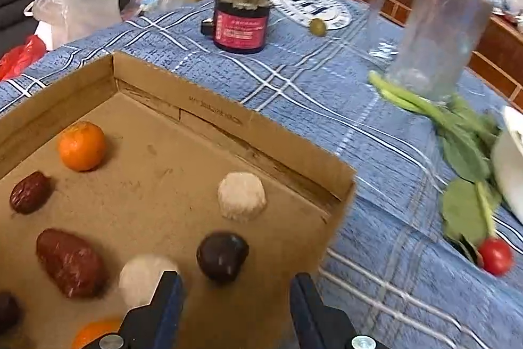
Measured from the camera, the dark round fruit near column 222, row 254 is 156 millimetres away.
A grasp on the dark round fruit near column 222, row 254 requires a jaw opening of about 23 millimetres.
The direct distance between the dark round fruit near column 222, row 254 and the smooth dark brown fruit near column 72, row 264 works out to 72 millimetres.
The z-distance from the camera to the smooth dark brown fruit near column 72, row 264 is 136 millimetres.
